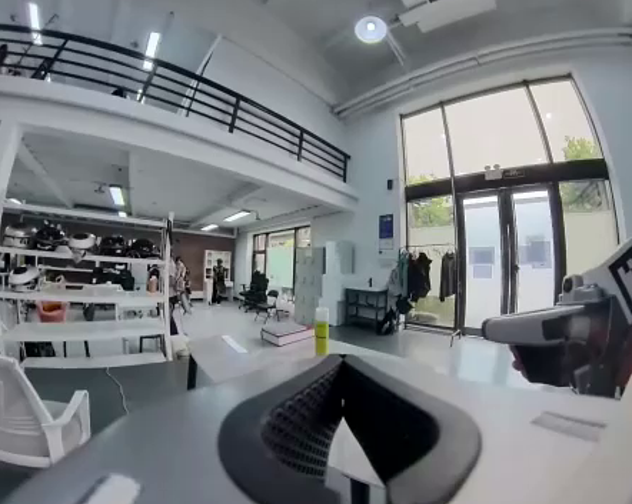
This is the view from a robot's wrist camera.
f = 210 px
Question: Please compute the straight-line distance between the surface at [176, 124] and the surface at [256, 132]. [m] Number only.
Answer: 1.34

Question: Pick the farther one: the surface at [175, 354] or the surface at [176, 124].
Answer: surface at [175, 354]

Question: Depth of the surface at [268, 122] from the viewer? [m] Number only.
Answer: 3.23

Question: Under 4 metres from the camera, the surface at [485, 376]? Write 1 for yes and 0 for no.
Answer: 1

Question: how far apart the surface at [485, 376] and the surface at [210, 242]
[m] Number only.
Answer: 7.13

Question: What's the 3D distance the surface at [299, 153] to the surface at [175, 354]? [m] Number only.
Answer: 3.65

